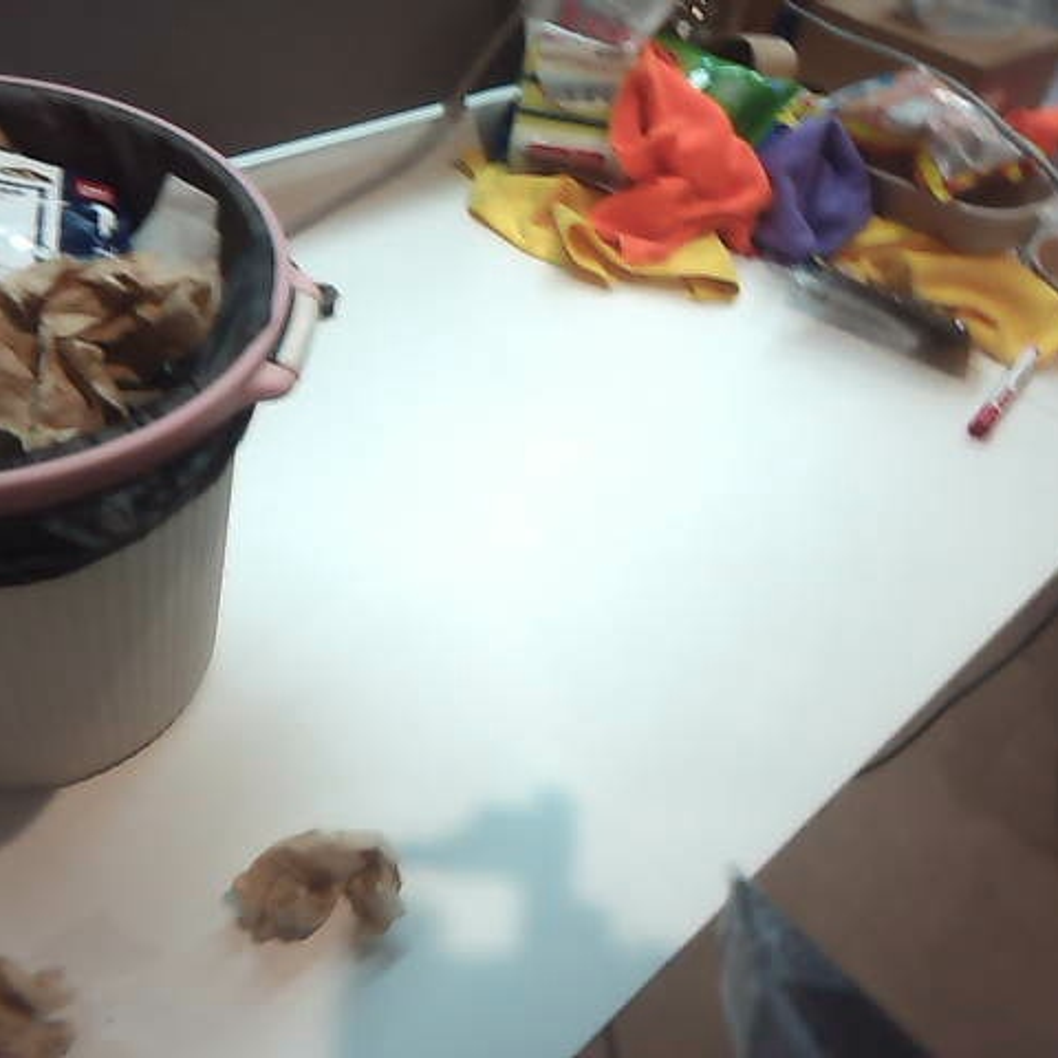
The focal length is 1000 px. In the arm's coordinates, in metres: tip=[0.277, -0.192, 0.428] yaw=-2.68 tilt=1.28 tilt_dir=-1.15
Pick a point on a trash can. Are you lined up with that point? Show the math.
Trash can: pixel (9, 618)
Spot straight below the gripper: below the image
Offset right in the image ~ -0.122 m
Offset up in the image ~ 0.196 m
Image right, in the arm's axes = (cos(yaw), sin(yaw)) = (cos(-2.68), sin(-2.68)) = (-0.895, -0.445)
Image up, in the arm's axes = (-sin(yaw), cos(yaw)) = (0.445, -0.895)
Move = offset right * image right + offset up * image up = -0.122 * (-0.895, -0.445) + 0.196 * (0.445, -0.895) = (0.196, -0.121) m
Target = tip + move = (0.277, -0.192) + (0.196, -0.121) = (0.473, -0.313) m
Length of the move = sqrt(0.196**2 + (-0.121)**2) = 0.230 m
Lined up (within 0.02 m)? 0.230 >= 0.02, so no
